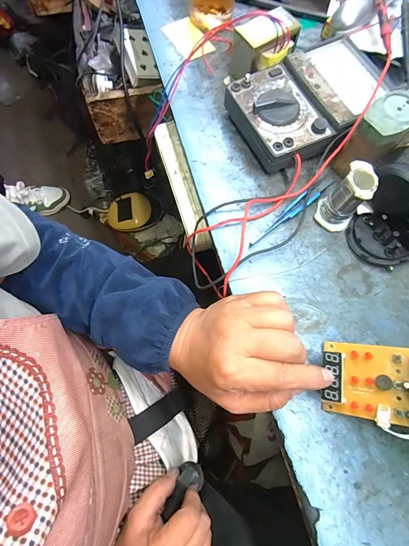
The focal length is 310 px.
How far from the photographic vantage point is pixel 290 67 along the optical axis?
1.161 ft

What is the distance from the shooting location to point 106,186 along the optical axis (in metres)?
1.19

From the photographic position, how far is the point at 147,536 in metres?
0.33

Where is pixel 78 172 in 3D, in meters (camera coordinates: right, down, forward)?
(-0.532, -0.422, 1.314)

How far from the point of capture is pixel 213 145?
36.8 centimetres

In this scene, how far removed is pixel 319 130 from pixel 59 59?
1.45m

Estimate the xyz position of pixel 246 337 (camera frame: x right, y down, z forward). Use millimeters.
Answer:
(33, 52, 250)

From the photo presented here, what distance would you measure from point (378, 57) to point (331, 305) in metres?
0.32

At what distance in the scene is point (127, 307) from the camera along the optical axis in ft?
0.97

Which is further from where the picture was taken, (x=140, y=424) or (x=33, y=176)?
(x=33, y=176)

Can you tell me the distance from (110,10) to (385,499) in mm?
814

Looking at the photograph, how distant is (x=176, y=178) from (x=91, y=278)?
0.16m

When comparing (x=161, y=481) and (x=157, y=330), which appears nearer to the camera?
(x=157, y=330)

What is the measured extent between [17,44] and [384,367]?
1.92m

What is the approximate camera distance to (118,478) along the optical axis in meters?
0.32

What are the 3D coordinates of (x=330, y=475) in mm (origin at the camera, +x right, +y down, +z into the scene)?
(107, 171, 263)

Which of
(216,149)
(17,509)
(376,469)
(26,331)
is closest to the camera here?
(17,509)

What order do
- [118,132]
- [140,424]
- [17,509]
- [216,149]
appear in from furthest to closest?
1. [118,132]
2. [140,424]
3. [216,149]
4. [17,509]

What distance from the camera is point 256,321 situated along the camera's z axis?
25.7 cm

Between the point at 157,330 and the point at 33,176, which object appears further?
the point at 33,176

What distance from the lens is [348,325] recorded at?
0.30m

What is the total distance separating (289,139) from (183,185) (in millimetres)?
131

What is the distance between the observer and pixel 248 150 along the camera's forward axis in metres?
0.37
